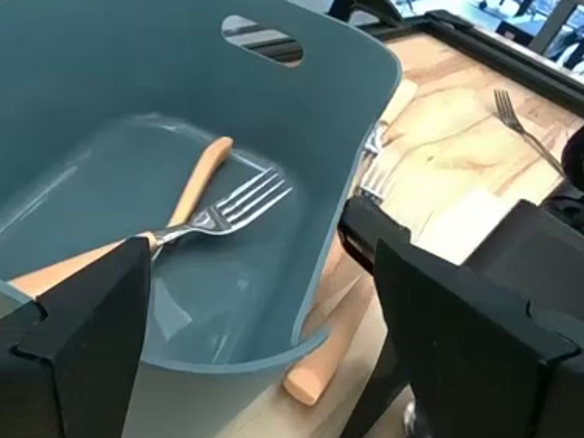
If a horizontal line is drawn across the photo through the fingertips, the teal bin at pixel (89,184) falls above it.
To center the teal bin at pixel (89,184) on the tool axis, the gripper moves 9.1 cm left and 5.8 cm down.
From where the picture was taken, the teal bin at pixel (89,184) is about 31.2 cm away.
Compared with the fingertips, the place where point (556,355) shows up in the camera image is lower.
